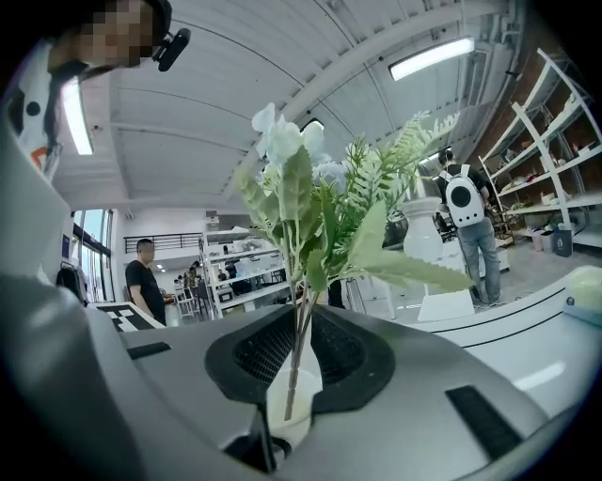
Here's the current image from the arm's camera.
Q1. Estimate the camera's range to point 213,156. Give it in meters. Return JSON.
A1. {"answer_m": 1.83}

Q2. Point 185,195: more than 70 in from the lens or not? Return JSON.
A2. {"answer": true}

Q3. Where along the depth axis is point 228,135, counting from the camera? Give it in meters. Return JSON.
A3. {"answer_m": 1.58}

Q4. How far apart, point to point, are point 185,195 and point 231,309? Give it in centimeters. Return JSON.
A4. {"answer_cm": 246}

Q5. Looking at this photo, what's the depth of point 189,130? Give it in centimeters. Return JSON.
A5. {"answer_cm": 123}

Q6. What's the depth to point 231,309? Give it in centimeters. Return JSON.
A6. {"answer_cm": 204}

